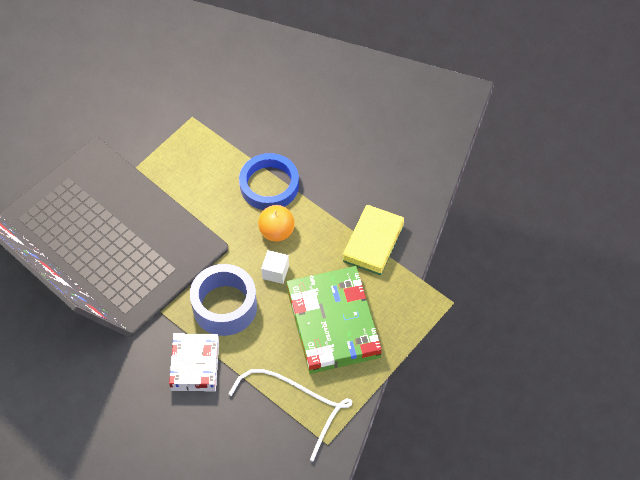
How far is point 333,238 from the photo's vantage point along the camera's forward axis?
201.8 centimetres

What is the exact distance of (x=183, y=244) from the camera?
78.77 inches

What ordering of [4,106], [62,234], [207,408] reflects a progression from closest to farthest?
[207,408], [62,234], [4,106]

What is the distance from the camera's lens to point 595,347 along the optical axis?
274.1 cm

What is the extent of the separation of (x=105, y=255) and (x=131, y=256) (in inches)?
1.68

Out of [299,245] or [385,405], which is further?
[385,405]

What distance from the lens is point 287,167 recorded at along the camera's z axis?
2065mm

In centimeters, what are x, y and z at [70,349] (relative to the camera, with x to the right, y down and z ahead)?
(-39.3, 17.2, 192.1)

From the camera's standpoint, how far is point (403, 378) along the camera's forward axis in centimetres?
270.6

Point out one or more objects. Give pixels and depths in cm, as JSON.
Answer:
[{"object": "box", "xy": [333, 319], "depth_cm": 190.6}]

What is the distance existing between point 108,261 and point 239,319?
0.25 metres

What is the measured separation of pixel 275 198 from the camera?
2031mm

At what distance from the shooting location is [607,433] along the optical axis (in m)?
2.63

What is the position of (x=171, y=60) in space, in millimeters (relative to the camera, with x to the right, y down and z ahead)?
(-270, -326, 2218)

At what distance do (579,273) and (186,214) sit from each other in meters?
1.16

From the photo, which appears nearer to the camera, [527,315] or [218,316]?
[218,316]

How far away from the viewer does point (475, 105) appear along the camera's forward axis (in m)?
2.16

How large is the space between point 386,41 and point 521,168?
1.690 ft
